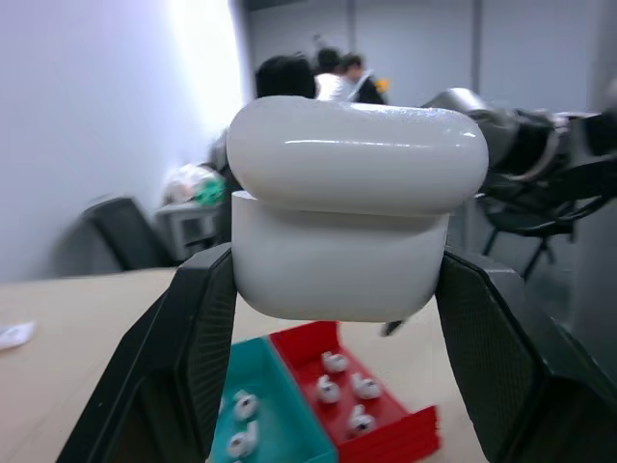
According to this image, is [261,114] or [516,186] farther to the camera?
[516,186]

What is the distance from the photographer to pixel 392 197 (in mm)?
75

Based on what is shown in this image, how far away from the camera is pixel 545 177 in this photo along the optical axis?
0.31 m

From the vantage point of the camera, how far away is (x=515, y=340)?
60mm

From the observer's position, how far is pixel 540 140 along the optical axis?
0.30 m

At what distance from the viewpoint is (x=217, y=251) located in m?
0.09

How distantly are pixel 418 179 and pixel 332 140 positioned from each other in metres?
0.02

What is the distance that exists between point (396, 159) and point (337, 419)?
0.896 feet

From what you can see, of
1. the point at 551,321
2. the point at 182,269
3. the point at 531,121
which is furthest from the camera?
the point at 531,121

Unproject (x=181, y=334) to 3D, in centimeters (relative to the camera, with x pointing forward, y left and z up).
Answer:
(6.2, 2.0, -1.7)

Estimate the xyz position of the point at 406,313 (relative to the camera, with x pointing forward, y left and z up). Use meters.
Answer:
(0.089, -0.024, -0.019)

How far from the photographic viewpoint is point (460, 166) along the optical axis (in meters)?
0.07

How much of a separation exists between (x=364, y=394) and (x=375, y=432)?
81 mm

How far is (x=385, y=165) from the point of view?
7.3 cm

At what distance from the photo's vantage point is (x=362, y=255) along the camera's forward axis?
85mm

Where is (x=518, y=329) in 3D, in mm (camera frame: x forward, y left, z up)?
(61, -35, -16)

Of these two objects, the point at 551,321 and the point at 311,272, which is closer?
the point at 551,321

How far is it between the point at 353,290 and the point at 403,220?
20mm

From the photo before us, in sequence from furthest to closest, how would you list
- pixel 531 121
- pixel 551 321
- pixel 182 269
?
1. pixel 531 121
2. pixel 182 269
3. pixel 551 321

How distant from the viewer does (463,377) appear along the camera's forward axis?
0.257ft

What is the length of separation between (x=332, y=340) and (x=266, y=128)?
345 mm

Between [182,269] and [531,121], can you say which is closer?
[182,269]
